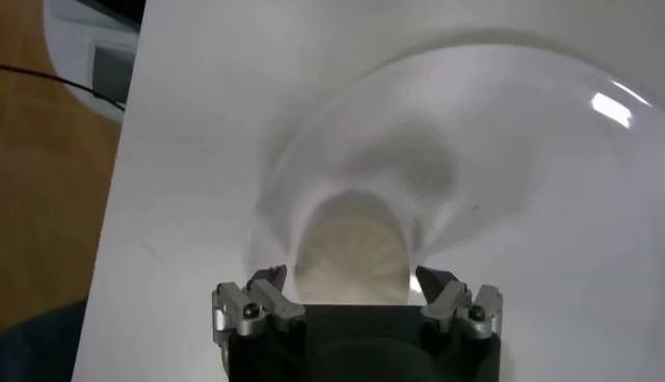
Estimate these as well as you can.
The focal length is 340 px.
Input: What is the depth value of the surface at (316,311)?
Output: Roughly 0.165 m from the viewpoint.
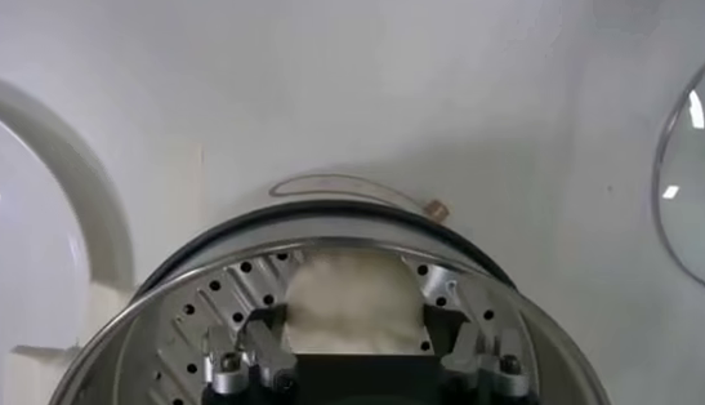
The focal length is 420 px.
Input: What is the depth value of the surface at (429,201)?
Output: Roughly 0.405 m from the viewpoint.
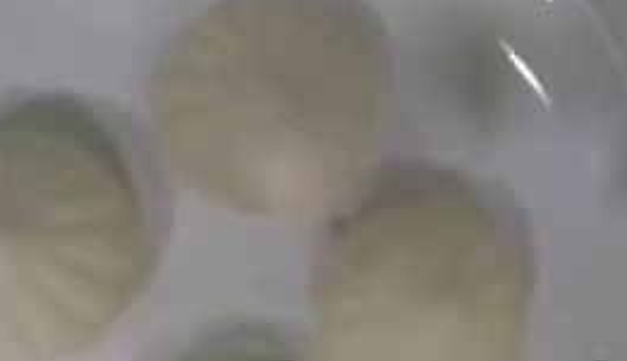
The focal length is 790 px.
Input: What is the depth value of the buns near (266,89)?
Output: Roughly 0.306 m from the viewpoint.
